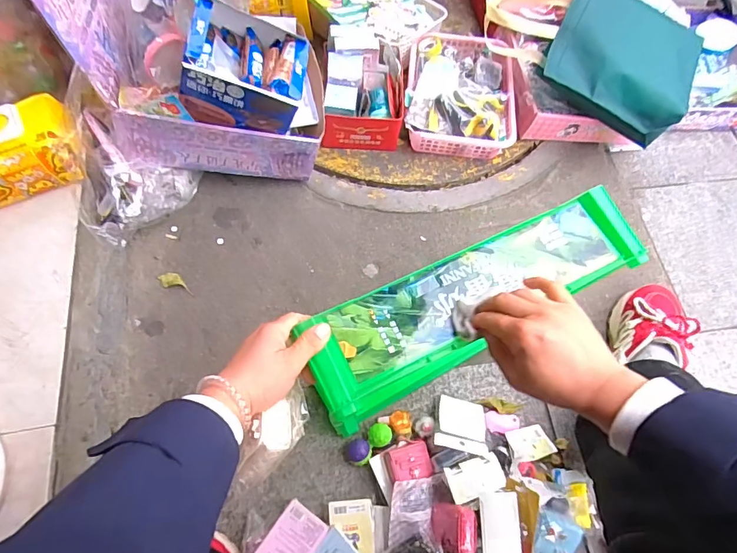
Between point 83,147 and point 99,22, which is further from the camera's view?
point 99,22

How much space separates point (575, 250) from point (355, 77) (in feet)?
1.712

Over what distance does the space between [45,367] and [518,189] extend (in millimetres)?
798

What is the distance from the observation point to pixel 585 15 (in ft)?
2.633

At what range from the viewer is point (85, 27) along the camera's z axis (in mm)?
662

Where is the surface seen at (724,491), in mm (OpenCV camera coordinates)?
(209, 126, 265)

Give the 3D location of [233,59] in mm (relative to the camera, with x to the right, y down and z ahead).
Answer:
(-198, -319, 661)

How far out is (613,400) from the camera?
34.1 centimetres

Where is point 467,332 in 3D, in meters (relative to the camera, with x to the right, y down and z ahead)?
(0.096, 0.054, 0.440)

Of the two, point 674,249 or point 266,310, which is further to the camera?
point 674,249

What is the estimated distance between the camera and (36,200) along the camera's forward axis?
63.4cm

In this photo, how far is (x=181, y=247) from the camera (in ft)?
2.583

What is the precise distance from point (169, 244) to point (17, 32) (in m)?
0.351

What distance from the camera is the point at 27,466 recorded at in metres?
0.498

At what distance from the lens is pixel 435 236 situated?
2.670 feet

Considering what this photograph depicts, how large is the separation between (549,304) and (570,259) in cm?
12.2

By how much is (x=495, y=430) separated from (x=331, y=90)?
2.082 feet

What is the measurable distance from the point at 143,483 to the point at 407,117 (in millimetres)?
726

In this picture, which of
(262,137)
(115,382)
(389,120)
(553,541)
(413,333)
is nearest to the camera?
(413,333)

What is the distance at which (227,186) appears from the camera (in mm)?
835

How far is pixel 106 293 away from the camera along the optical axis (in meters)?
0.684

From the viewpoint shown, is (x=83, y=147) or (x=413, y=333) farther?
(x=83, y=147)

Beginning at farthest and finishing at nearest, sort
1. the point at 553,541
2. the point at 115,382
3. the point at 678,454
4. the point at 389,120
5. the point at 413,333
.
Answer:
the point at 389,120 > the point at 115,382 > the point at 553,541 > the point at 413,333 > the point at 678,454
